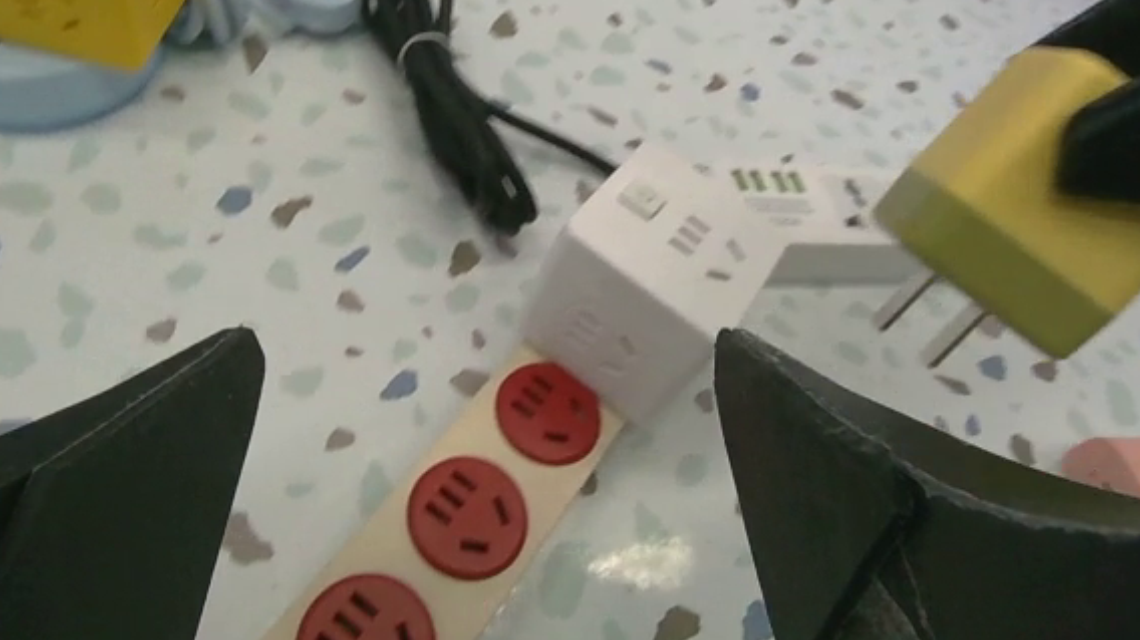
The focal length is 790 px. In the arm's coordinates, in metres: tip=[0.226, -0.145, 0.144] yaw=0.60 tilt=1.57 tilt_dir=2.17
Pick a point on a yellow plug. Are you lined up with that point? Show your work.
Yellow plug: pixel (1044, 259)
Where the gripper would land if lowered vertically: (409, 538)
Gap right in the image ≈ 0.092 m
Gap up in the image ≈ 0.005 m
Image right, in the arm's axes = (cos(yaw), sin(yaw)) = (cos(0.60), sin(0.60)) = (0.825, 0.565)
Image up, in the arm's axes = (-sin(yaw), cos(yaw)) = (-0.565, 0.825)
Move = gap right × image right + gap up × image up = 0.092 × (0.825, 0.565) + 0.005 × (-0.565, 0.825) = (0.073, 0.056) m
Target = tip + move = (0.226, -0.145) + (0.073, 0.056) = (0.299, -0.089) m
Length of the move = √(0.073² + 0.056²) = 0.092 m
Lined up (within 0.02 m)? 0.092 ≥ 0.02, so no
